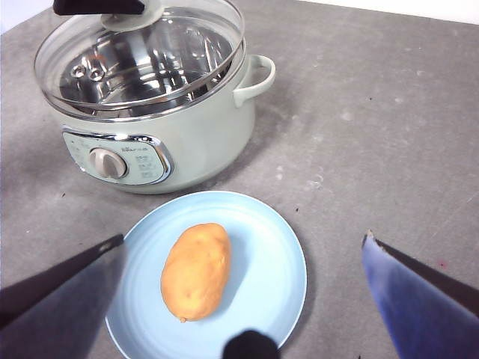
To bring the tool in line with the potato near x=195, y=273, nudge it left.
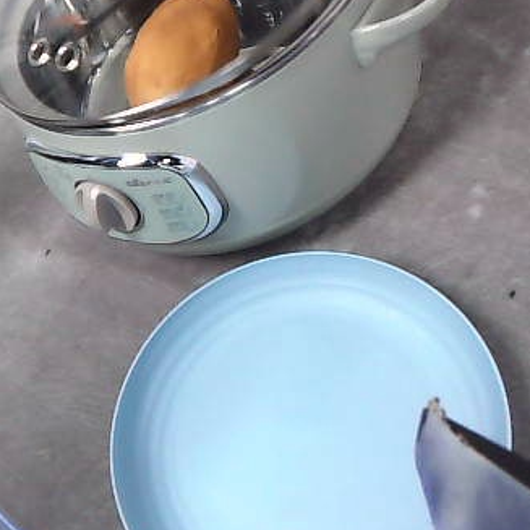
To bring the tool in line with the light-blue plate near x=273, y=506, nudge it right.
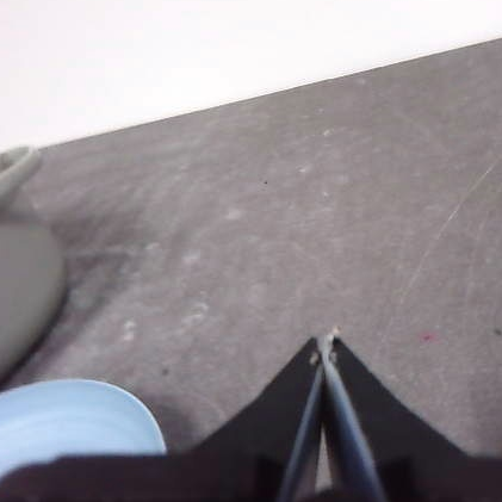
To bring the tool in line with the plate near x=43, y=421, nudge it left.
